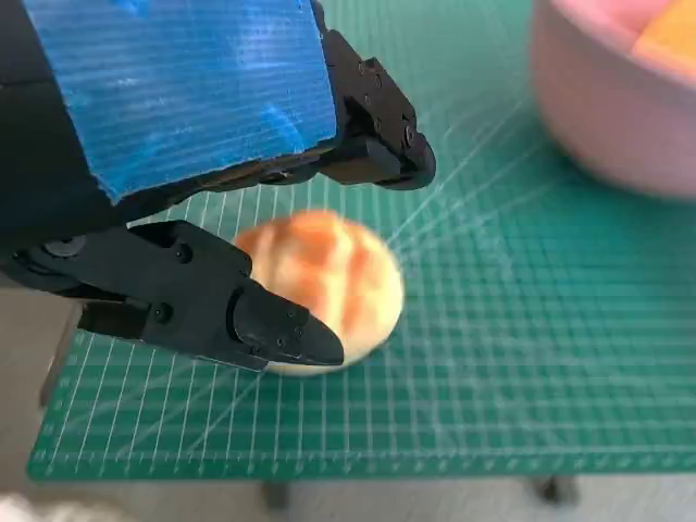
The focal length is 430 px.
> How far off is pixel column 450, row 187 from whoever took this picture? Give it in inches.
10.5 in
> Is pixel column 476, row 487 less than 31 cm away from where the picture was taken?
Yes
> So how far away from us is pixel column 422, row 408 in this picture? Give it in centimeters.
18.7 cm
